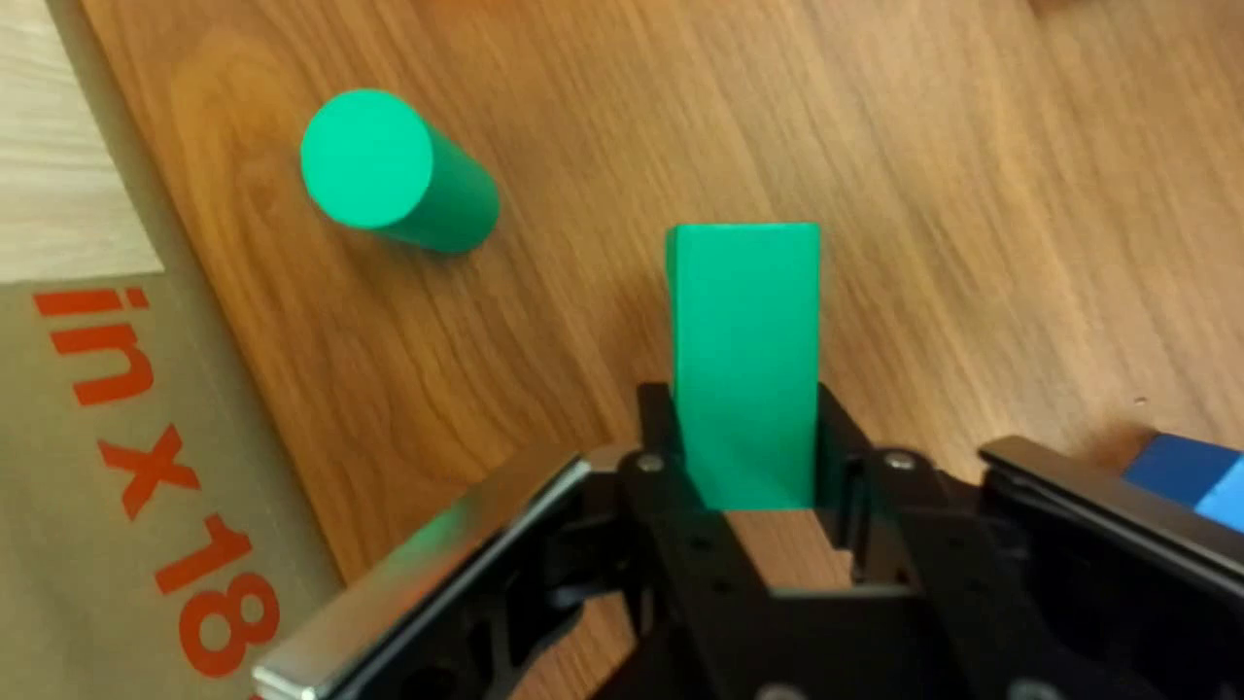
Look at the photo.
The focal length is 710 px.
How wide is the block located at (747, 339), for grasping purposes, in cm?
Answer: I'd put it at 3.1 centimetres.
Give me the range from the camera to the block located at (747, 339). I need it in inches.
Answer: 6.1 inches.
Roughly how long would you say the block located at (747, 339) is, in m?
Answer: I'd guess 0.062 metres.
